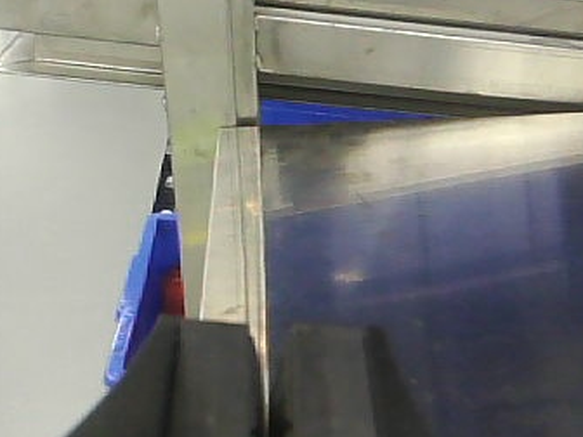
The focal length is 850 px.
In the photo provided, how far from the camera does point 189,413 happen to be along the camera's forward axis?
92 mm

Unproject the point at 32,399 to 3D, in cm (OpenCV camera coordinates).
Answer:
(-45.5, 31.9, 149.3)

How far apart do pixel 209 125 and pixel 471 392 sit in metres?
0.319

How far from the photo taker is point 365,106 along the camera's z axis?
60.5 cm

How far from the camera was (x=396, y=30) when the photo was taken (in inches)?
23.11

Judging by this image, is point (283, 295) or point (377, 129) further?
point (377, 129)

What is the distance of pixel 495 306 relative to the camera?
377 millimetres

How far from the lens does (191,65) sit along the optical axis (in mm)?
578

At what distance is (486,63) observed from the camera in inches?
23.56

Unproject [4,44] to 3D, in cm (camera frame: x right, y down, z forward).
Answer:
(-23.0, -14.0, 67.2)

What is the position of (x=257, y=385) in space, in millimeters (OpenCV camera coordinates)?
(-4, 19, 100)

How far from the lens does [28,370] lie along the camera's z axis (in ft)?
5.162

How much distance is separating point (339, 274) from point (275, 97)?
0.219 m

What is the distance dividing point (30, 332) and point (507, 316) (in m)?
1.457

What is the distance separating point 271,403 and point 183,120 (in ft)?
1.668

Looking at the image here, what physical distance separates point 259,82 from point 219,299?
247 mm

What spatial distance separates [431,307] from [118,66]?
348 millimetres

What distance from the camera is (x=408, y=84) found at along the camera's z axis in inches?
23.61

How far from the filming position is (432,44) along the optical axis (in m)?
0.590
